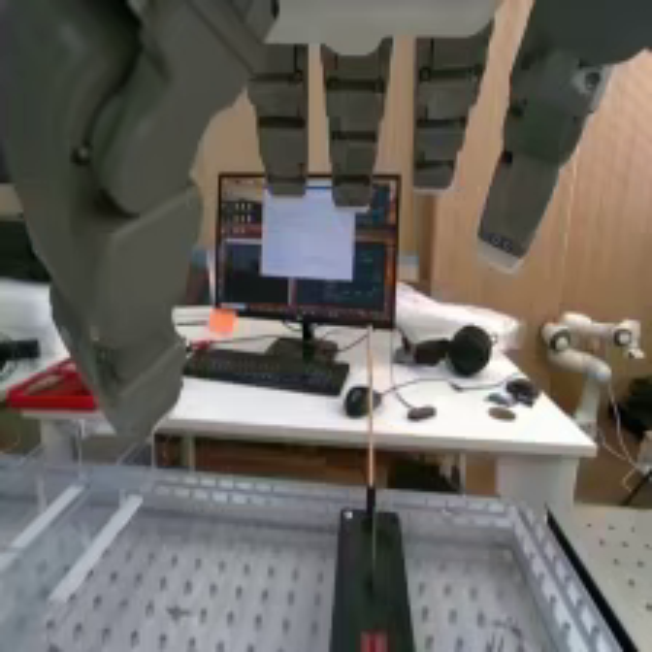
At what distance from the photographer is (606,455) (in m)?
2.387

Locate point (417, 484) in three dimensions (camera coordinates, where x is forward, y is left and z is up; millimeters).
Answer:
(1166, -256, -353)

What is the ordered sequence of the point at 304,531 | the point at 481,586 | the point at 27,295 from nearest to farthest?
the point at 481,586 < the point at 304,531 < the point at 27,295

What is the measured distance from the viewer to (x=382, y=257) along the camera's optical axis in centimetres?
109.4

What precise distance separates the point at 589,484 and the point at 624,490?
16.4 cm

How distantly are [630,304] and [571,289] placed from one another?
441 millimetres

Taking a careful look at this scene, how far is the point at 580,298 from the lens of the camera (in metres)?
2.686

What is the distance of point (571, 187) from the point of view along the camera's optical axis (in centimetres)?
256.8

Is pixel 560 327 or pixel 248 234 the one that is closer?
pixel 248 234

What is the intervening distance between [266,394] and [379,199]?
501 mm

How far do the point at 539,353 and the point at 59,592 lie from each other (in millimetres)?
2840

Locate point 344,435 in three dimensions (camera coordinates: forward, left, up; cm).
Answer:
(79.6, -2.9, -16.6)

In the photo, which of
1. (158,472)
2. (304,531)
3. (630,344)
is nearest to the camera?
(304,531)

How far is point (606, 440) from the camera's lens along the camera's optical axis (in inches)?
100.34

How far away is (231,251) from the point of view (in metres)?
1.182

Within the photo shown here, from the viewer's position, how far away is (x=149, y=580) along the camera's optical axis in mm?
375

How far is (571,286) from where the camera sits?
2.668 metres

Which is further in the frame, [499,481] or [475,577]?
[499,481]

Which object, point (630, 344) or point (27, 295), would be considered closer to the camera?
point (27, 295)

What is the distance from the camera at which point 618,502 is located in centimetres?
200.7

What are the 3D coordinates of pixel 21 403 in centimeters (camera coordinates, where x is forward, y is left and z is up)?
(81.7, 63.7, -12.2)

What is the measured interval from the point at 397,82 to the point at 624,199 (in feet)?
5.304

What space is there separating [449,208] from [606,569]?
7.521ft
